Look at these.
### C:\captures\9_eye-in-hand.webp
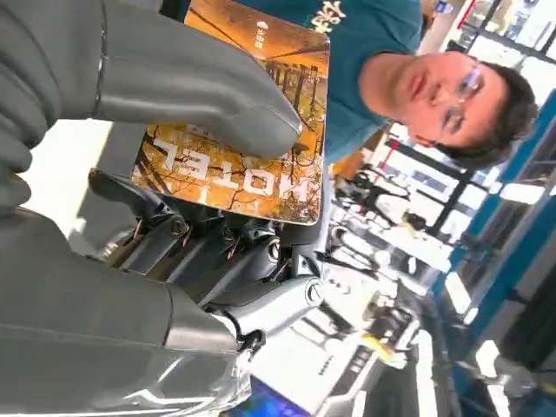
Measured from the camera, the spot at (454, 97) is 654 millimetres away.
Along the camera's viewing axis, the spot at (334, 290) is 2027 millimetres out.
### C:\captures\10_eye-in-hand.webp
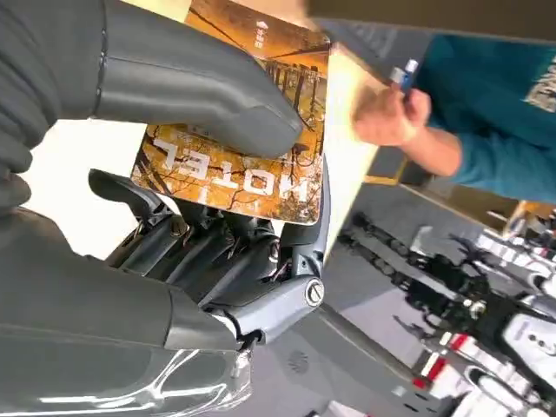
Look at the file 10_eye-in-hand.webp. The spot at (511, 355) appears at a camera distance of 1733 millimetres.
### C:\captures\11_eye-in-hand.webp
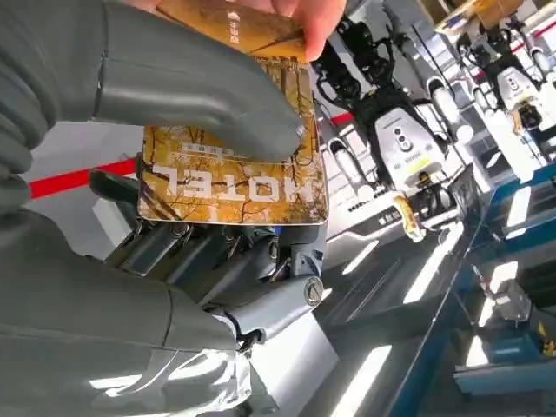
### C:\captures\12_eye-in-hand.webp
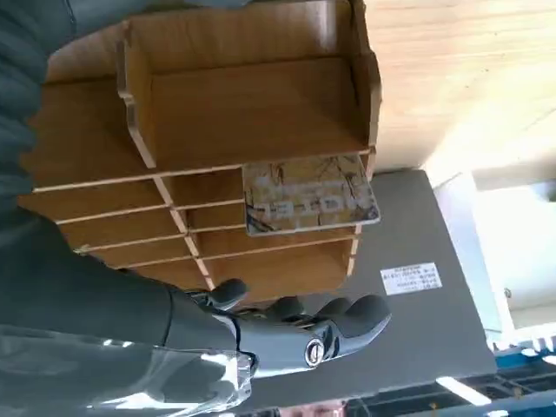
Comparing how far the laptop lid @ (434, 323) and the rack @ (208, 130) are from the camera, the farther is the laptop lid.
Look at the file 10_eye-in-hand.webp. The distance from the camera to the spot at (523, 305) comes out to 1811 millimetres.
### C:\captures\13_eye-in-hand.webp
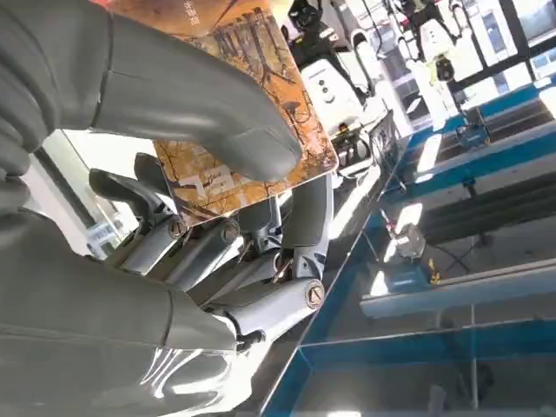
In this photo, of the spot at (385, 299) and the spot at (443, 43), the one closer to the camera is the spot at (385, 299).
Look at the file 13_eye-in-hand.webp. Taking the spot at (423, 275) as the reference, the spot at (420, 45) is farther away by 1651 millimetres.
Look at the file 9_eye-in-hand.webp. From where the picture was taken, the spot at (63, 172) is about 550 millimetres away.
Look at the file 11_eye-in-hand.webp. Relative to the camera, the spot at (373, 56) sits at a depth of 1946 millimetres.
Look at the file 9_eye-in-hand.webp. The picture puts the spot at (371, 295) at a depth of 2004 millimetres.
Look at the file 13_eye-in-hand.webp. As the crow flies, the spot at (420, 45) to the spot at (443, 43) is 215 millimetres.
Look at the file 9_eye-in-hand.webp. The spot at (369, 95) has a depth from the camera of 756 millimetres.
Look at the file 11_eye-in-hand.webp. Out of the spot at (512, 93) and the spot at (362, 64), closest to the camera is the spot at (362, 64).
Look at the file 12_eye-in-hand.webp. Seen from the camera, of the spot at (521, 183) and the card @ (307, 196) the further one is the spot at (521, 183).
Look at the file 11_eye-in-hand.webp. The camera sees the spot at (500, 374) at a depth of 1845 millimetres.
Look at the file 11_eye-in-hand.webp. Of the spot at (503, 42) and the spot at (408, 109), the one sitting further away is the spot at (503, 42).
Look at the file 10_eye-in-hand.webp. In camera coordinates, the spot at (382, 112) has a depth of 458 millimetres.
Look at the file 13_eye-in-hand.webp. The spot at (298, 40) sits 1942 millimetres from the camera.
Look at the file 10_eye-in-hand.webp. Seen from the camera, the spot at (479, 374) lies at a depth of 1779 millimetres.
